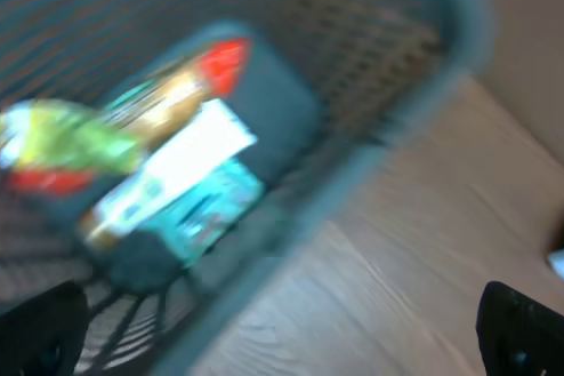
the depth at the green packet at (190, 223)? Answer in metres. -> 0.430 meters
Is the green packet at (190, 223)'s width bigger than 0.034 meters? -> yes
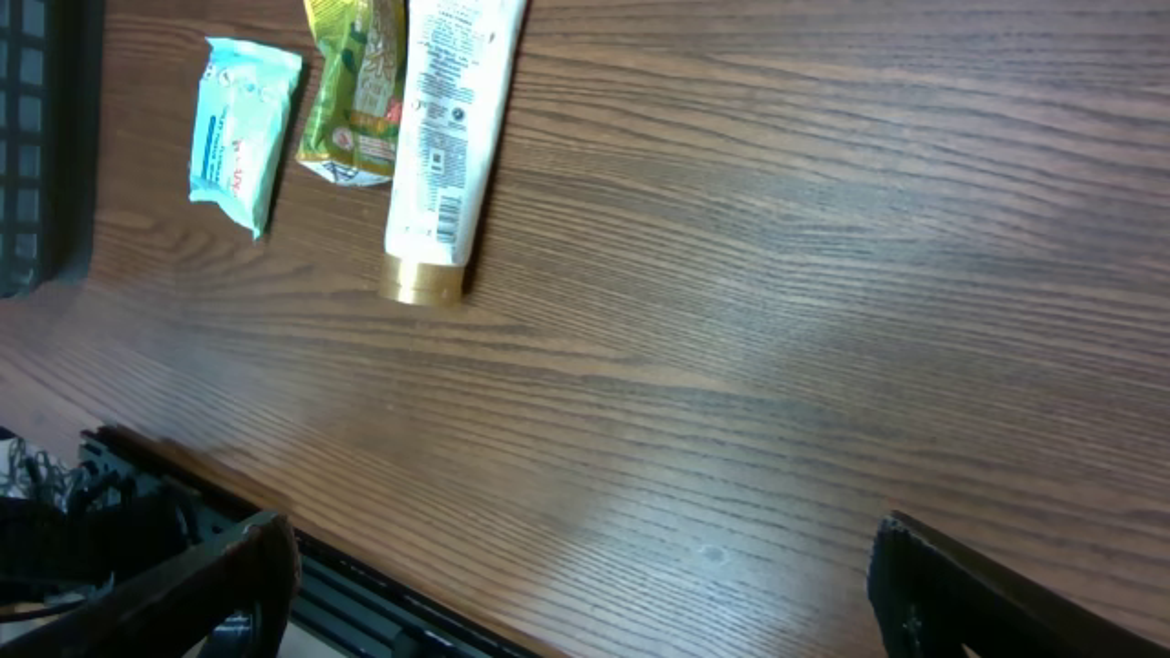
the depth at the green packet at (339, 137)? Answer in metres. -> 0.348 meters
